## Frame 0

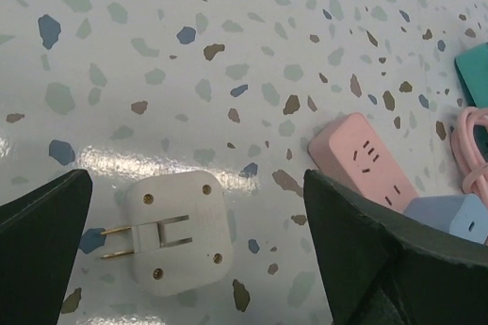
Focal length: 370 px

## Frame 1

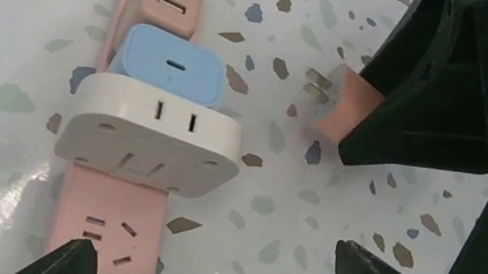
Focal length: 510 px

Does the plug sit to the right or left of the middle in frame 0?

Right

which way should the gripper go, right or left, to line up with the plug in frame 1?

Left

